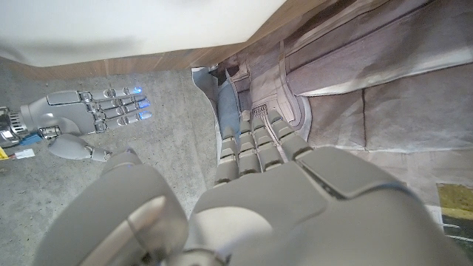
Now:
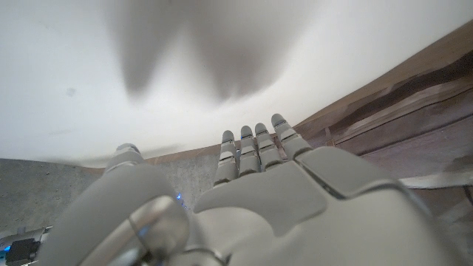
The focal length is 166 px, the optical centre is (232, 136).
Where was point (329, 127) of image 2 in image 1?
[284, 40]
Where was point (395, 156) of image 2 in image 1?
[326, 65]
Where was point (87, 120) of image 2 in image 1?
out of view
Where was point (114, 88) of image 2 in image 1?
out of view
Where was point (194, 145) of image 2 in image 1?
[144, 46]
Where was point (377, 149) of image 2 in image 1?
[315, 60]
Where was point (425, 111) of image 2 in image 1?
[356, 21]
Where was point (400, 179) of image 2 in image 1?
[326, 87]
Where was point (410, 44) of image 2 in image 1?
out of view
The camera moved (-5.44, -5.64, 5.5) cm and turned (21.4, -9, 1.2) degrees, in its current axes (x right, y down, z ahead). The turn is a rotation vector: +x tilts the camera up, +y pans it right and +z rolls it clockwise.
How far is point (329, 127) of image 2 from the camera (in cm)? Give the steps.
In image 1: (284, 40)
Lens distortion: small, but non-square pixels can throw off triangulation
Depth by eye ~ 53.2 cm
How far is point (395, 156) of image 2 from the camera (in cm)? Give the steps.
In image 1: (326, 65)
Lens distortion: small, but non-square pixels can throw off triangulation
Depth by eye ~ 38.6 cm
